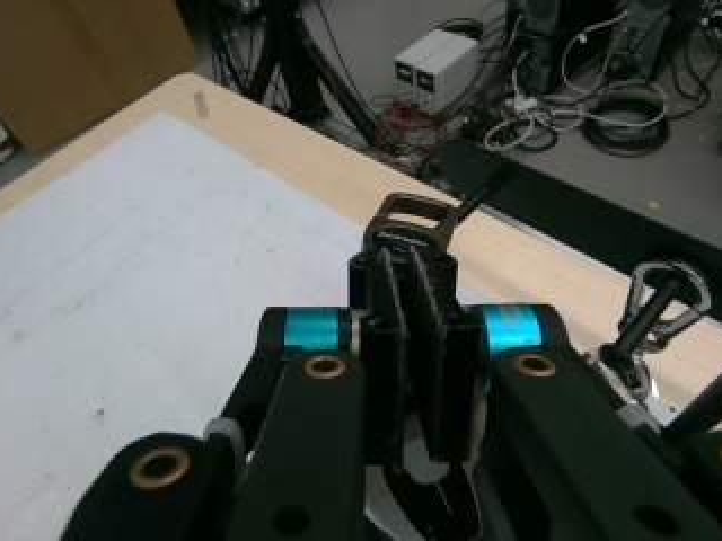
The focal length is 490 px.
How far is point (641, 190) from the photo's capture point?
1224 mm

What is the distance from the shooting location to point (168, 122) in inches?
22.28

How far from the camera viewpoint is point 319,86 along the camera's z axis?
1.456 meters

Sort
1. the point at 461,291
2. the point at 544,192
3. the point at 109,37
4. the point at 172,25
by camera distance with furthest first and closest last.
the point at 172,25 > the point at 109,37 > the point at 461,291 > the point at 544,192

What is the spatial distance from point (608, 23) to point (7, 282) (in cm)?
149.5

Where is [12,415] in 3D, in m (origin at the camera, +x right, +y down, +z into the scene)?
(-0.264, 0.110, 0.361)

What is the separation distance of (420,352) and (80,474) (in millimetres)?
331

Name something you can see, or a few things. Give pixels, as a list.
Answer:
- car key [411, 240]

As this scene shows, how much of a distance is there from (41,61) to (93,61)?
16.0 centimetres

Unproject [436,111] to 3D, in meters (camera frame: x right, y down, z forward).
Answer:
(0.224, -0.474, 1.465)

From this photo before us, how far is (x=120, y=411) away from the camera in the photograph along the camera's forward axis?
0.347m

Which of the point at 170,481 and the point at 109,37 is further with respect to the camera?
the point at 109,37

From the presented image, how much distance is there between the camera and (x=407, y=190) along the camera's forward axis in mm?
465

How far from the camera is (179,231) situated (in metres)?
0.452

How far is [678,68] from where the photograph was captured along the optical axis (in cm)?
147.3

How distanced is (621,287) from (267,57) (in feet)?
4.075

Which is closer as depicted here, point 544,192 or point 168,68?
point 544,192

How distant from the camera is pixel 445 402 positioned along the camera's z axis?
8.3 cm
